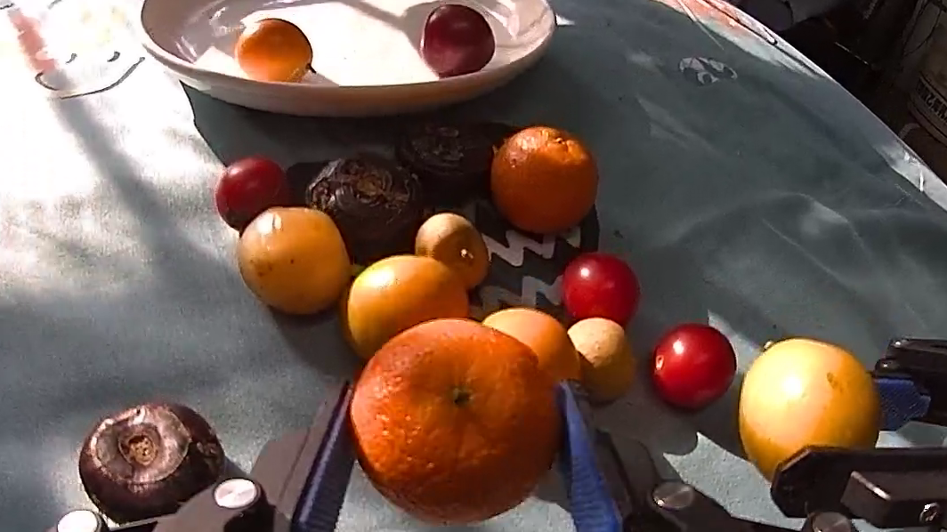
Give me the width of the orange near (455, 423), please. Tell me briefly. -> Best guess: 4.0 cm.
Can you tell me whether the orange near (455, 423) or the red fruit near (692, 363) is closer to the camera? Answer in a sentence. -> That's the orange.
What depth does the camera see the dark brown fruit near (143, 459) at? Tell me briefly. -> Approximately 12.1 cm.
